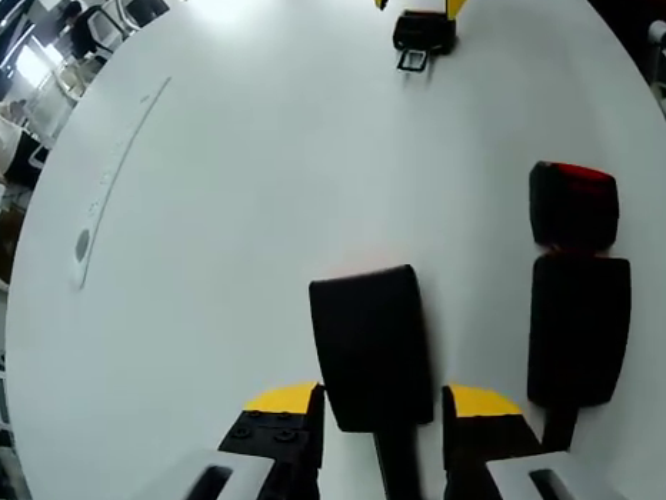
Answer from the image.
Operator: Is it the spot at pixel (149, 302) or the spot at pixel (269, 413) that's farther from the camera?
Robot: The spot at pixel (149, 302)
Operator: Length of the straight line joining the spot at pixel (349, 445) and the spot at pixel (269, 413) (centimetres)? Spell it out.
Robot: Seven centimetres
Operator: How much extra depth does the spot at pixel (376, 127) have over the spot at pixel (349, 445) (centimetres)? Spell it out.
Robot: Five centimetres
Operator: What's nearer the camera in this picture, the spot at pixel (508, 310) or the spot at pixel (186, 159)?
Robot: The spot at pixel (508, 310)
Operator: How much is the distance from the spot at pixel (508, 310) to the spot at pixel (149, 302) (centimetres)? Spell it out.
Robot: Twenty-three centimetres
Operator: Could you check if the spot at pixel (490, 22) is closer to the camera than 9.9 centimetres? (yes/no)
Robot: No
